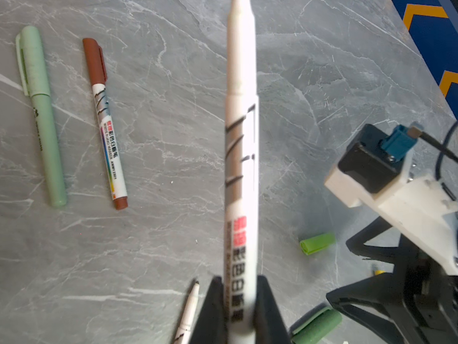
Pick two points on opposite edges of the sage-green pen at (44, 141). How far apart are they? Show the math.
True size ≈ 13.5 cm
Edges: (25, 27), (56, 206)
Size in pixels = √((56 - 25)² + (206 - 27)²) = 182 px
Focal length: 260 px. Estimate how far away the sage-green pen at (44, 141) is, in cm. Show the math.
Distance from the camera = focal length × true size / size in pixels = 260 × 13.5 / 182 = 19.3 cm
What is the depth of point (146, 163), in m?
0.226
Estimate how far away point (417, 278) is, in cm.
16.9
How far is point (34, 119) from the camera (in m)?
0.199
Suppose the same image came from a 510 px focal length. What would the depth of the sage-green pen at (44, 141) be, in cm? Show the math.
Distance from the camera = focal length × true size / size in pixels = 510 × 13.5 / 182 = 37.8 cm
